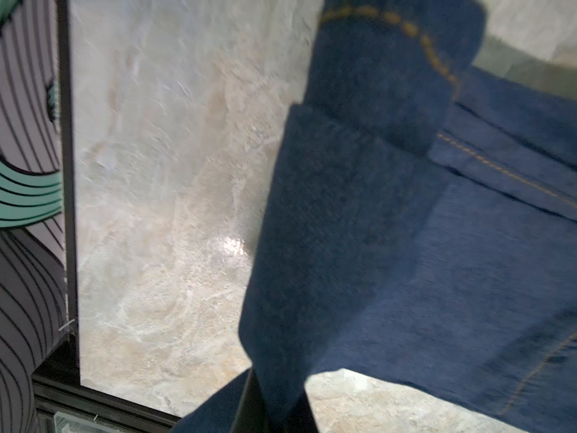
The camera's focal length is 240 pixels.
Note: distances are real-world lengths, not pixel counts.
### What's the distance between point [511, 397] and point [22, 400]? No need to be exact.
About 52 cm

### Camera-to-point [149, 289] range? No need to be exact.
About 22 cm

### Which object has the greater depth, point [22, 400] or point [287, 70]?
Point [22, 400]

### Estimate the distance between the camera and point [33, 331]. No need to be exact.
About 26 cm

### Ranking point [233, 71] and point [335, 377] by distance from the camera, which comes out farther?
Point [335, 377]

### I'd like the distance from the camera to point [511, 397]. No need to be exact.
About 22 cm

